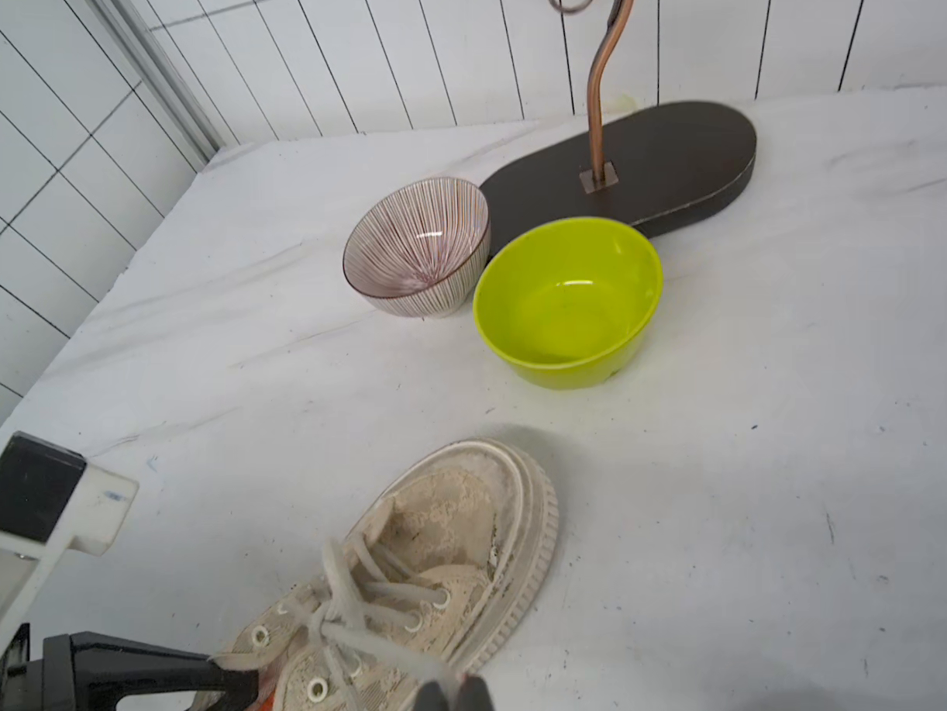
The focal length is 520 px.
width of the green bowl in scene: 10.9 cm
